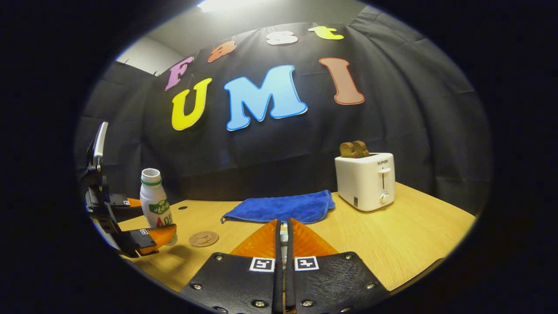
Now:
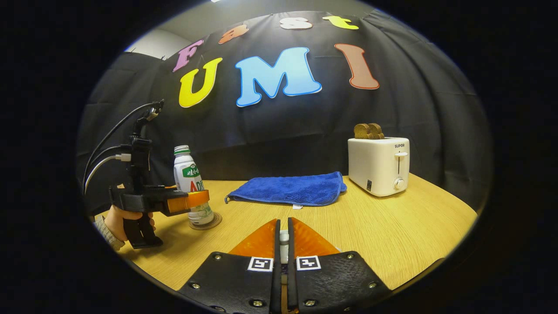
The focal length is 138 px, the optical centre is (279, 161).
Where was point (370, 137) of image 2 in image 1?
[355, 155]
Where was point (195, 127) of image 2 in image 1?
[189, 150]
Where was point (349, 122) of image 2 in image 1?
[335, 141]
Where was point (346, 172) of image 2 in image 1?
[335, 189]
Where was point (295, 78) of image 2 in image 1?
[281, 100]
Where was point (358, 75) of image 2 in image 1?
[343, 91]
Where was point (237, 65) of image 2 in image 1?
[226, 87]
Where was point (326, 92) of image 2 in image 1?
[312, 112]
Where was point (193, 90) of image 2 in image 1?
[185, 113]
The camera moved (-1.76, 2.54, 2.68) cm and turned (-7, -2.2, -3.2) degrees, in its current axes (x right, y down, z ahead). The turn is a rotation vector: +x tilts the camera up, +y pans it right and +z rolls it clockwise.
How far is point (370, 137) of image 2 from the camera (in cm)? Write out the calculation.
In image 1: (355, 155)
Lens distortion: too large to triangulate
Depth by eye ≈ 32.1 cm
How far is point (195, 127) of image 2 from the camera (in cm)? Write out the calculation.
In image 1: (189, 150)
Lens distortion: too large to triangulate
Depth by eye ≈ 57.4 cm
